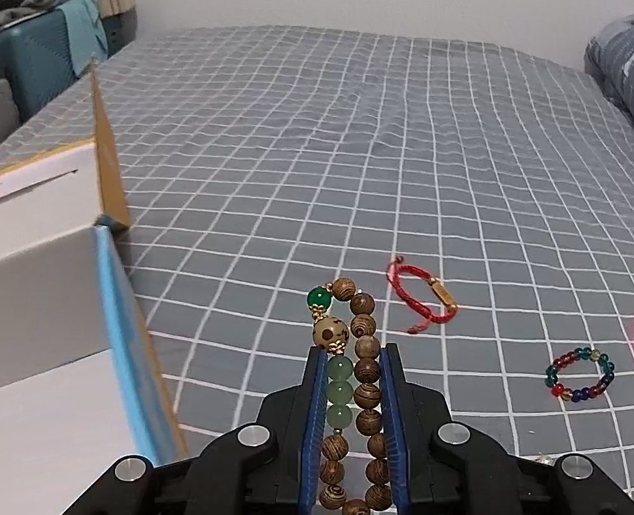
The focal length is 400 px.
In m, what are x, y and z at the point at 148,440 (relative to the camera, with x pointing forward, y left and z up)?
(0.142, 0.070, -0.073)

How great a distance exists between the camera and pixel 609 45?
76.5cm

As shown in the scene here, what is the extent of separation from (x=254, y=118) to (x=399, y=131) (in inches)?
10.12

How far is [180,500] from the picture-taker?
6.2 cm

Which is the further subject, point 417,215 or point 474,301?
point 417,215

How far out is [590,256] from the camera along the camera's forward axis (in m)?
0.408

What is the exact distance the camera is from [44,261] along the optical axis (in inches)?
8.96

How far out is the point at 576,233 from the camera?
0.446 m

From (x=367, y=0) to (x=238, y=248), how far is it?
919mm

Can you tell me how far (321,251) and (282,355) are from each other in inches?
5.28

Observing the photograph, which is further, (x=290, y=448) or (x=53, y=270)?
(x=53, y=270)

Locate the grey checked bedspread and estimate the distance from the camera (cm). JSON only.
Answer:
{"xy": [354, 149], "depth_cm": 59.7}

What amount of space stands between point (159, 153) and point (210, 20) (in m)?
0.740

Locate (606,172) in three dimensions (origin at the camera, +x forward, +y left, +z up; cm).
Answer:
(58.8, -53.0, 16.2)

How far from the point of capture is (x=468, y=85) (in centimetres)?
81.6

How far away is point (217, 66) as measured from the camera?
879mm

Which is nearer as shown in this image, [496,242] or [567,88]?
[496,242]

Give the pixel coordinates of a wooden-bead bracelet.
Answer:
[368,392]

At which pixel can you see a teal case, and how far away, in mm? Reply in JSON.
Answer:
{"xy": [40, 52], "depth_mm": 766}

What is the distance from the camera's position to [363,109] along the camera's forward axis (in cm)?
72.0
